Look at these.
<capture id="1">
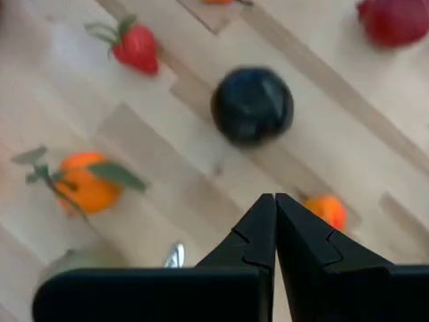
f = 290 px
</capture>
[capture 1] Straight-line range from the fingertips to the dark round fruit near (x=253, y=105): 90mm.
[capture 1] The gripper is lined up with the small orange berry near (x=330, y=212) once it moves 46mm to the right and 54mm down.
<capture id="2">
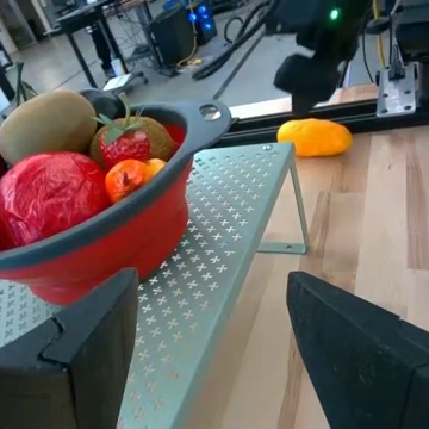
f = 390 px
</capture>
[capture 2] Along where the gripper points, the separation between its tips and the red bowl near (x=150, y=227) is 128mm.
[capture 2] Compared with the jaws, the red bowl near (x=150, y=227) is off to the left.
